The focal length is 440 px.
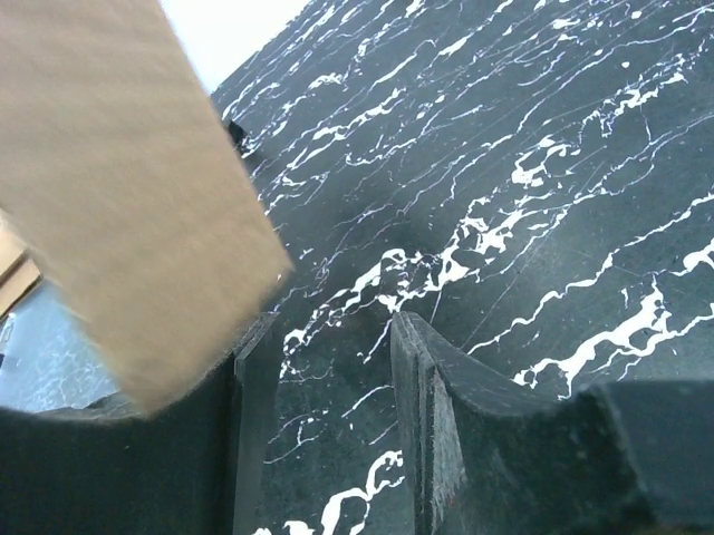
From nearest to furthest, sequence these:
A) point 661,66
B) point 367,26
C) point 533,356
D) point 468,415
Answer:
point 468,415, point 533,356, point 661,66, point 367,26

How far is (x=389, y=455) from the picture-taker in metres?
0.264

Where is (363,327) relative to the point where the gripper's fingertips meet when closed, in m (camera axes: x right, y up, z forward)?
(0.012, -0.024, 0.173)

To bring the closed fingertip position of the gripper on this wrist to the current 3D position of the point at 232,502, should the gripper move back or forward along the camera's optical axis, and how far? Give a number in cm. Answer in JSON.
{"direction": "back", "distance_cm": 4.6}

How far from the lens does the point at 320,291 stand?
36.6 cm

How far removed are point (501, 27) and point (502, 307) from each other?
0.277 meters

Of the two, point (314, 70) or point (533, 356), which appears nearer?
point (533, 356)

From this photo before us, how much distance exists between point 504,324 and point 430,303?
5.5 centimetres

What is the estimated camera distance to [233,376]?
105 mm

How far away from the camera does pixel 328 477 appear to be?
0.280 metres

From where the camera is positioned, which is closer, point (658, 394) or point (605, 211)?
point (658, 394)

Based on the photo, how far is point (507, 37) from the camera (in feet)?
1.256

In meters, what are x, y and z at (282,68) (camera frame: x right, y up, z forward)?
(-0.109, 0.295, 0.635)

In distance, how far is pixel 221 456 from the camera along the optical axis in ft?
0.315

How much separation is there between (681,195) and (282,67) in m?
0.554

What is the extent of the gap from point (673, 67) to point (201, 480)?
1.136 ft

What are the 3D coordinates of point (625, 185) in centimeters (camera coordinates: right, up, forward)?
(15.9, 5.1, 25.8)

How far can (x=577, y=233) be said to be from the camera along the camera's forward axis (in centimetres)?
26.2

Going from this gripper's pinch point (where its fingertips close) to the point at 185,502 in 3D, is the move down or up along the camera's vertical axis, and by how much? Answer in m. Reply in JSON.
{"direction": "down", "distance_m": 0.024}

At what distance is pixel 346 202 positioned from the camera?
40.2cm

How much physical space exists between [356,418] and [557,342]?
0.134m

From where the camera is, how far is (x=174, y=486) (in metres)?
0.071

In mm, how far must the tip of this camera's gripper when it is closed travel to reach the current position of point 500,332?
146

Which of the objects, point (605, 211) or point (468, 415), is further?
point (605, 211)

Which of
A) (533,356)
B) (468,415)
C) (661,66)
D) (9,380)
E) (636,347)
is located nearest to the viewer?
(468,415)

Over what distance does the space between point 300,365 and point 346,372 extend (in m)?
0.046

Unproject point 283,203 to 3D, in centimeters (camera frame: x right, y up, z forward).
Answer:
(-7.8, 7.2, 46.2)
